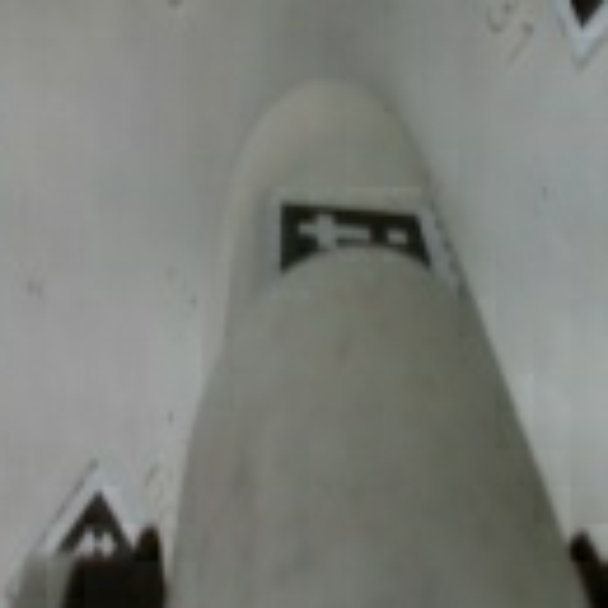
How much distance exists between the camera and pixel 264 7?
0.131 meters

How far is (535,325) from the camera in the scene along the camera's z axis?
0.143 meters

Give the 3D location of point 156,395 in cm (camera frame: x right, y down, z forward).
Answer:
(-2.9, 1.0, 14.6)

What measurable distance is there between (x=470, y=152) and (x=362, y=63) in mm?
22

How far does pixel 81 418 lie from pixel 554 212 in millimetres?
94

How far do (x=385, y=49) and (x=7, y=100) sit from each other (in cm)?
6.9

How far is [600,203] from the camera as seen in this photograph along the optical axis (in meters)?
0.138

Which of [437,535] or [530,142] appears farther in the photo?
[530,142]

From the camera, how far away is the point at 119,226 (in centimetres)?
13.9

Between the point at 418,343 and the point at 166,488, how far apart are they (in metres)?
0.083

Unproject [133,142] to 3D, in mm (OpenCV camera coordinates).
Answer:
(-31, -17, 136)

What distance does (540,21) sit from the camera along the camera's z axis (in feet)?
0.429

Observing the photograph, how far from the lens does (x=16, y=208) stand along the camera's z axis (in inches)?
5.44

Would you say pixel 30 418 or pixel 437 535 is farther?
pixel 30 418

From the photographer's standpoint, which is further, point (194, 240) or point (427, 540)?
point (194, 240)

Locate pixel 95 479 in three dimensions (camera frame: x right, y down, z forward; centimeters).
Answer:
(-4.2, 2.0, 15.0)

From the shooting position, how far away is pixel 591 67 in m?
0.133

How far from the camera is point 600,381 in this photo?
146 mm

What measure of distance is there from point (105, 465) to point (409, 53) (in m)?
0.075

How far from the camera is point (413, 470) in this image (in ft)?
0.226

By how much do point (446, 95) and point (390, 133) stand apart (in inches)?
0.46
